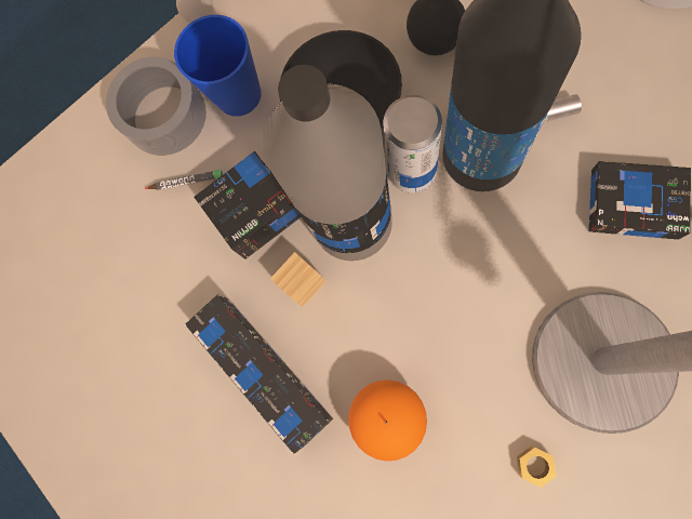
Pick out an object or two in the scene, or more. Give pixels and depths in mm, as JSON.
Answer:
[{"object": "pencil", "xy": [186, 180], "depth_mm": 687}, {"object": "cube", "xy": [297, 279], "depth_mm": 620}, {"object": "can", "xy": [412, 142], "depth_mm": 535}, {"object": "box", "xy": [640, 200], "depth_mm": 608}]

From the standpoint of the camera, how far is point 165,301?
0.670 m

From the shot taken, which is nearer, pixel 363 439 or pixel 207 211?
pixel 363 439

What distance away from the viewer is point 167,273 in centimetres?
67.7

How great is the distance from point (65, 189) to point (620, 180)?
2.038 feet

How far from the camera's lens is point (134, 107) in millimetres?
716

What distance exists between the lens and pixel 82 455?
0.645m

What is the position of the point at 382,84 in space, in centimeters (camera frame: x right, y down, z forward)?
(4.1, -19.8, 67.9)

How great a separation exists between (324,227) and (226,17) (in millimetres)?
265

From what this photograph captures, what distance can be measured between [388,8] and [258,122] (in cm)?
20.7

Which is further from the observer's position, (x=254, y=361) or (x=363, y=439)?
(x=254, y=361)

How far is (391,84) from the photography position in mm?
665

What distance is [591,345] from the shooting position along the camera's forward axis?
0.598 m

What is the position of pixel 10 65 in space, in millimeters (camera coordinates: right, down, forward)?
(-1012, -585, 1808)

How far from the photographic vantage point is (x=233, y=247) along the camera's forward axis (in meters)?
0.618

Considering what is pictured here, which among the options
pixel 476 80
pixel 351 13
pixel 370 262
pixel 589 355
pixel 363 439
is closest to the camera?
pixel 476 80

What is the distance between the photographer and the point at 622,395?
58.6 cm
